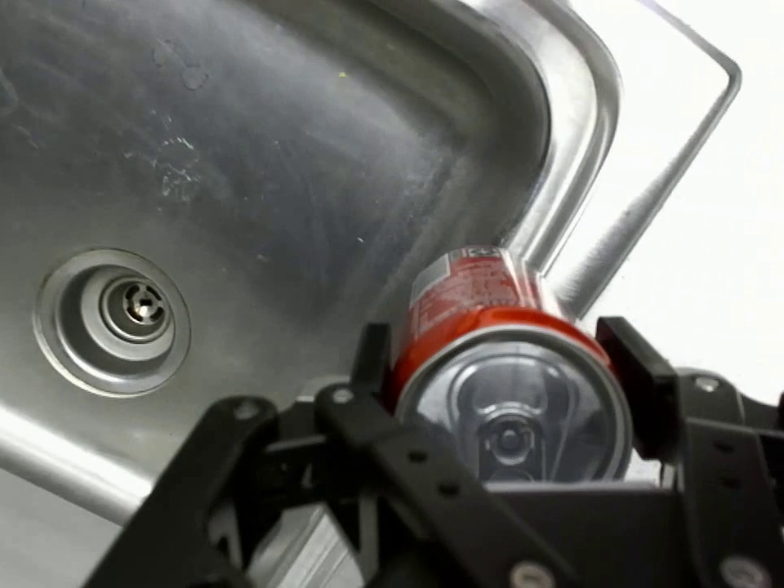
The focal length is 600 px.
Operator: To pick up the drain located at <111, 317>, how wide is it across, in cm?
Robot: approx. 11.2 centimetres
Operator: From this vantage point, how far off is the can, in cm?
Robot: approx. 14.1 centimetres
